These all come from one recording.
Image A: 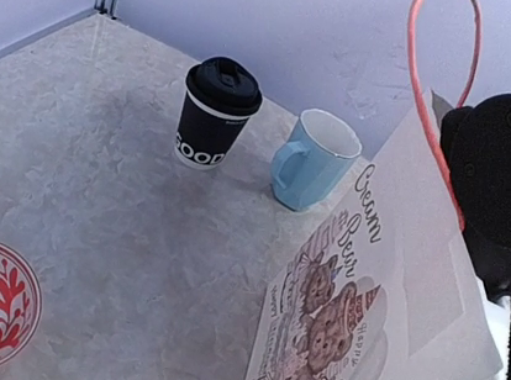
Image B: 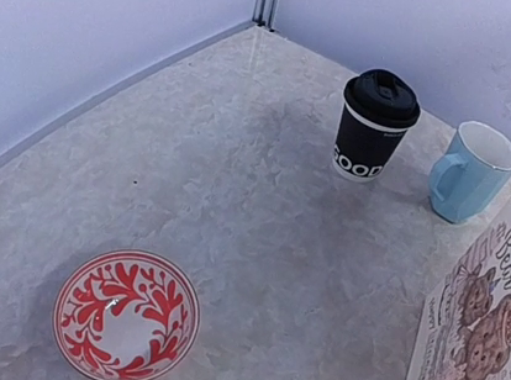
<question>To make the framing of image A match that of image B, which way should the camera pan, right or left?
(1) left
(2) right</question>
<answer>(1)</answer>
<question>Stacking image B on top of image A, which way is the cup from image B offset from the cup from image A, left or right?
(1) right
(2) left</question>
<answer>(1)</answer>
